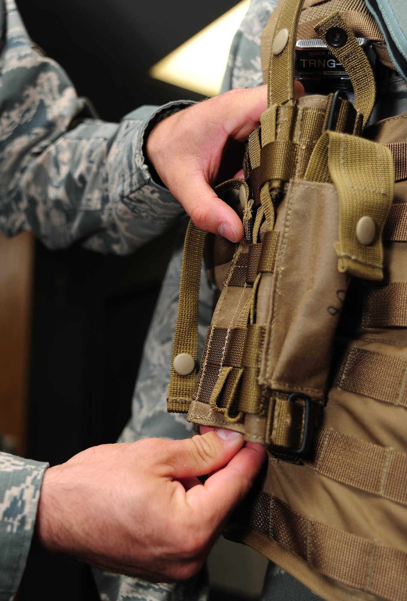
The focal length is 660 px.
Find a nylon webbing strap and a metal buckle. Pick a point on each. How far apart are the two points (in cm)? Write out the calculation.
Nylon webbing strap: pixel (186, 319), depth ≈ 51.9 cm
Metal buckle: pixel (305, 424), depth ≈ 40.6 cm
Gap across the image ≈ 9.8 cm
Depth gap = 51.9 - 40.6 = 11.3 cm
Distance = √(gap across the image² + depth gap²) = √(9.8² + 11.3²) = 15.0 cm
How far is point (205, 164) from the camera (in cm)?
52.6
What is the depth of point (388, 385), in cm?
40.7
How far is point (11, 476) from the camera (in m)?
0.434
